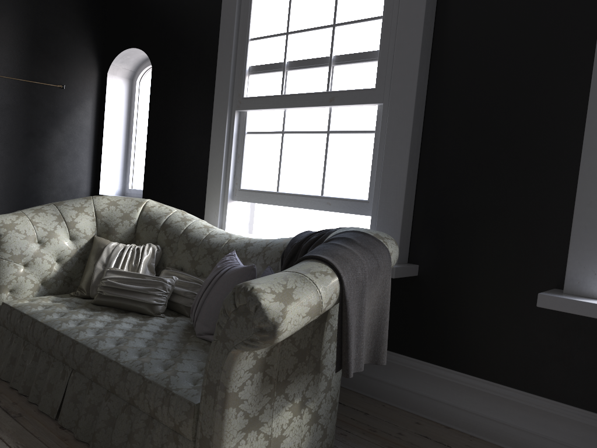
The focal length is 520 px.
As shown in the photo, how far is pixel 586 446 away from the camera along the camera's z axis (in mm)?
2601

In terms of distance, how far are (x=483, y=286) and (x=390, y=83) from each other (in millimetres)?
1361

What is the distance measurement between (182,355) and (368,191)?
161 cm

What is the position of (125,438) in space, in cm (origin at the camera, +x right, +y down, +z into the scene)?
(-77, 90, 229)

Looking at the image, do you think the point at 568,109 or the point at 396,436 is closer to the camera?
the point at 568,109

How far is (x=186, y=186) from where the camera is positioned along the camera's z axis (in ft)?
15.4

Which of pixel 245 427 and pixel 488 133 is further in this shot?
pixel 488 133

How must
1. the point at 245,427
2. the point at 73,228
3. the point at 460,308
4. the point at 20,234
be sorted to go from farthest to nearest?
1. the point at 73,228
2. the point at 20,234
3. the point at 460,308
4. the point at 245,427

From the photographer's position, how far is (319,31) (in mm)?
3629

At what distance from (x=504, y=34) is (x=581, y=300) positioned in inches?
59.9

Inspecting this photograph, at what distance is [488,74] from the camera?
116 inches

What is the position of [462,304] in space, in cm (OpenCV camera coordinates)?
(96, 41, 304)

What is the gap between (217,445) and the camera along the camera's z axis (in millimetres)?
1917

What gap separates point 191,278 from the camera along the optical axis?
11.0 feet

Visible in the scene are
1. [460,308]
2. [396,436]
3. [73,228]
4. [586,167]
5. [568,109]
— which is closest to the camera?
[586,167]

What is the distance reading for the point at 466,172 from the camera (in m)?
3.03

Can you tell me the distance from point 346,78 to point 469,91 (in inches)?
33.3

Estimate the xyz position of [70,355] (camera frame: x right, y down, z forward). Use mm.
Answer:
(-1168, 621, 2651)

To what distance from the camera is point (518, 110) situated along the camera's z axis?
2.84 m

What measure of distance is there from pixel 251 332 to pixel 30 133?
4.40 metres

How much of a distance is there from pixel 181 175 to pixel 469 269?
111 inches

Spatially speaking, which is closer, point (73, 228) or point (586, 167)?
point (586, 167)

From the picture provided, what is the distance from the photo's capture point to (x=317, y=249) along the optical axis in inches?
85.5
